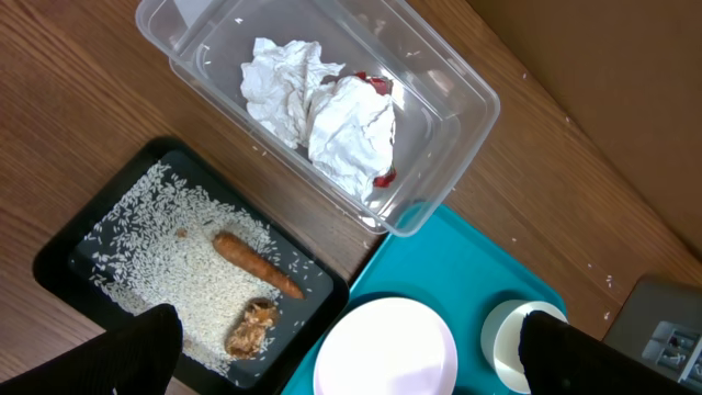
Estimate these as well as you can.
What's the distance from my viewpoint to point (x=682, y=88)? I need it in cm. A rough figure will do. about 38 centimetres
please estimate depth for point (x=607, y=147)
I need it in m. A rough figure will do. about 0.53 metres
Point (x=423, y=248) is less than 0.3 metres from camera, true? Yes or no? no
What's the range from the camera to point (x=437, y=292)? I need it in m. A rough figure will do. about 0.47 metres
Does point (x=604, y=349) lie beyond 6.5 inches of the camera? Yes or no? no
